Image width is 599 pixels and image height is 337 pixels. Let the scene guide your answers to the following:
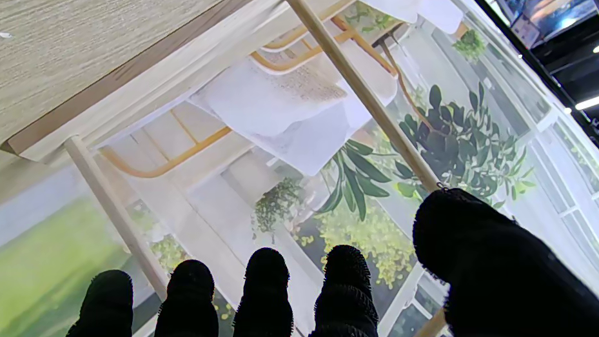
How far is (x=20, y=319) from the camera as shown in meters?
0.350

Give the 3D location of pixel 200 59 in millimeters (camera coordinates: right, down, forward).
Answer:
(-103, -113, 357)

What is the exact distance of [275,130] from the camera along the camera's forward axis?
0.571m

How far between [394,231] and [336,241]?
114mm

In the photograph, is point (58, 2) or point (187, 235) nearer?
point (58, 2)

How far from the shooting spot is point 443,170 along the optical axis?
2.317ft

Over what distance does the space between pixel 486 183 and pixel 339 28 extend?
1.379 feet

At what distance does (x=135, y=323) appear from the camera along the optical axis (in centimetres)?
39.3

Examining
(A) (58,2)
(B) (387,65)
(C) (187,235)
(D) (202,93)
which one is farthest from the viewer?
(B) (387,65)

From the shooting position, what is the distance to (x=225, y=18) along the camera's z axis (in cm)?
31.3

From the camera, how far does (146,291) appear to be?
1.339 feet

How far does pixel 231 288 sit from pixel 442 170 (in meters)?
0.465

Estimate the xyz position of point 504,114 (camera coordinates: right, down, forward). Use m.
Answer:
(0.419, -0.112, 0.780)

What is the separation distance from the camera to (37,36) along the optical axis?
186 millimetres

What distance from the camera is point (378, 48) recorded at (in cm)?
68.4

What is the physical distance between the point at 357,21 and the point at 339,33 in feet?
0.161

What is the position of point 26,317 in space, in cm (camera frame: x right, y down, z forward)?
(-30.0, 16.4, 35.3)

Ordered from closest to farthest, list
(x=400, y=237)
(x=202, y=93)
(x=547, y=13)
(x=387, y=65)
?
(x=202, y=93)
(x=400, y=237)
(x=387, y=65)
(x=547, y=13)

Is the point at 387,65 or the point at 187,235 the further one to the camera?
the point at 387,65

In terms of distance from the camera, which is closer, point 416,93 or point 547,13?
point 416,93

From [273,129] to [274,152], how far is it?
0.129ft

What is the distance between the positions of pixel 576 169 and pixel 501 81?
25.2 cm

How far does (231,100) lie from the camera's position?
1.824 feet
